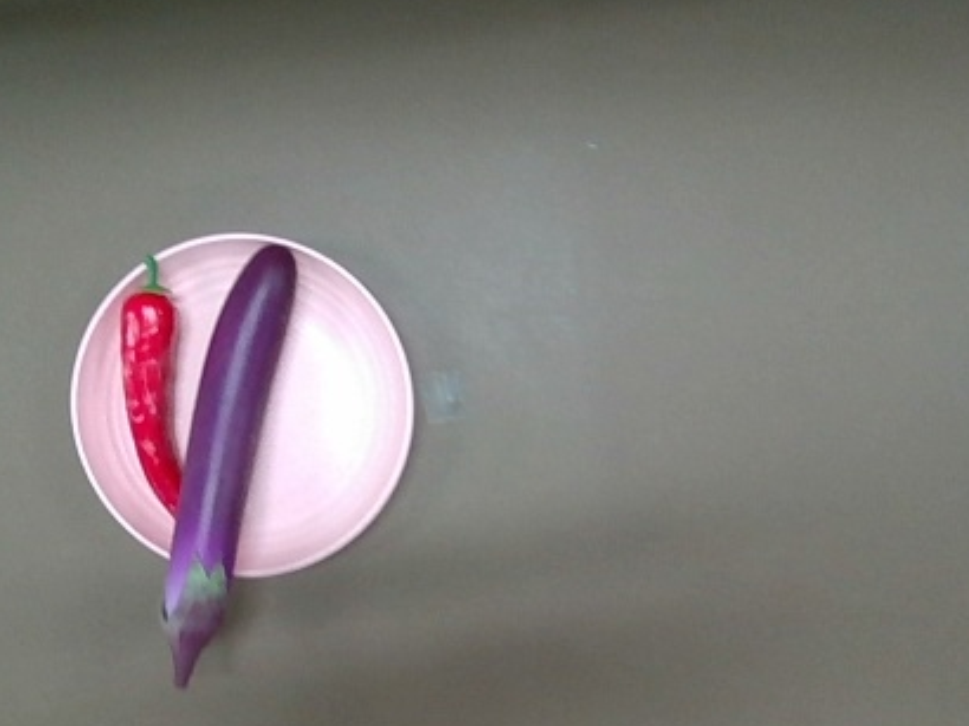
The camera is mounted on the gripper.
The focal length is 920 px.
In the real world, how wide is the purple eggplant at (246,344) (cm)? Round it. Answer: 4 centimetres
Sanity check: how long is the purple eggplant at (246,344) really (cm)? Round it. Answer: 24 centimetres
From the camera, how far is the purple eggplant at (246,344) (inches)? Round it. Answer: 20 inches
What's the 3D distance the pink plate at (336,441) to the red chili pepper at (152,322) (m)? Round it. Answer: 0.13 metres
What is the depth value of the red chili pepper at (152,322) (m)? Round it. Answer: 0.52 metres
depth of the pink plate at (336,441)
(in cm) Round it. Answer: 55 centimetres
